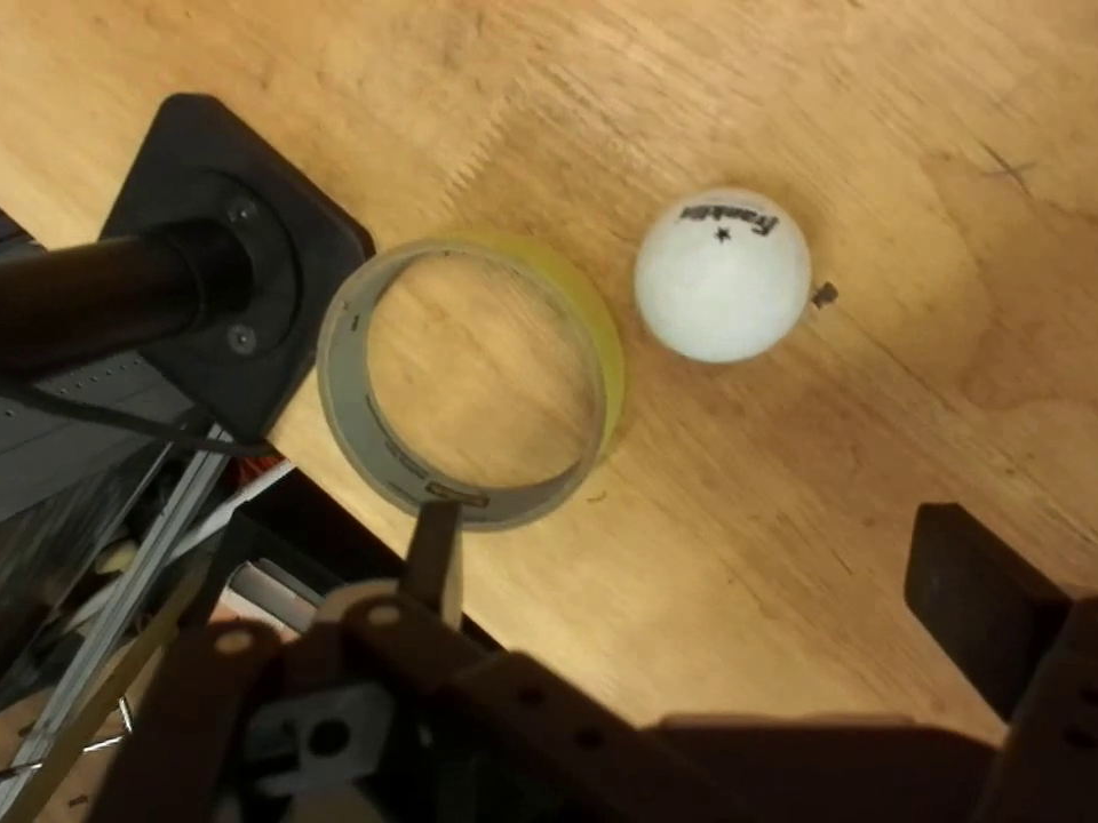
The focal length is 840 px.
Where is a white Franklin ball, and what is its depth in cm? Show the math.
Pixel: (722, 278)
Edge pixels: (634, 275), (811, 275)
Apparent size = 811 - 634 = 177 px
Physical size ≈ 3.9 cm
Distance = focal length · physical size / apparent size = 840 · 3.9 / 177 = 18.5 cm
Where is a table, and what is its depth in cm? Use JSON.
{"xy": [766, 503], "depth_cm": 23.4}
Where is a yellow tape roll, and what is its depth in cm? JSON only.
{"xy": [605, 343], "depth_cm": 21.9}
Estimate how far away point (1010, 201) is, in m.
0.192
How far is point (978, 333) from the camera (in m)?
0.203
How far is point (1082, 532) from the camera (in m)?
0.212
